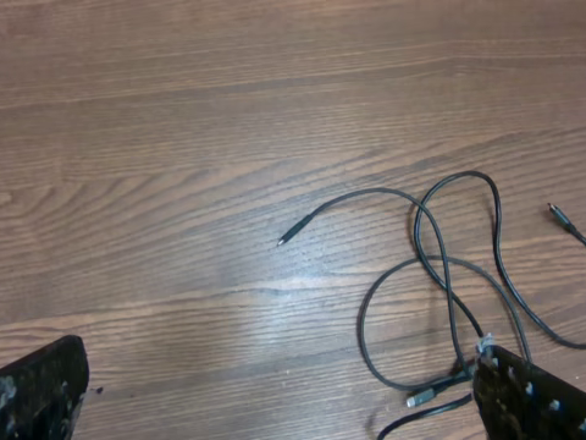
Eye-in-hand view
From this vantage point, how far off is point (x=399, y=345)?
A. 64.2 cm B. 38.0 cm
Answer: B. 38.0 cm
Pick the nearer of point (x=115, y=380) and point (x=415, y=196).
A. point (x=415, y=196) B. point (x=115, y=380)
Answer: B. point (x=115, y=380)
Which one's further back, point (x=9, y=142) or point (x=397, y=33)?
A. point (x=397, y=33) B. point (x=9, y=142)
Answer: A. point (x=397, y=33)
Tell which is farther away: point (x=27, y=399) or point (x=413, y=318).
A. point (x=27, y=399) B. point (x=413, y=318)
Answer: B. point (x=413, y=318)
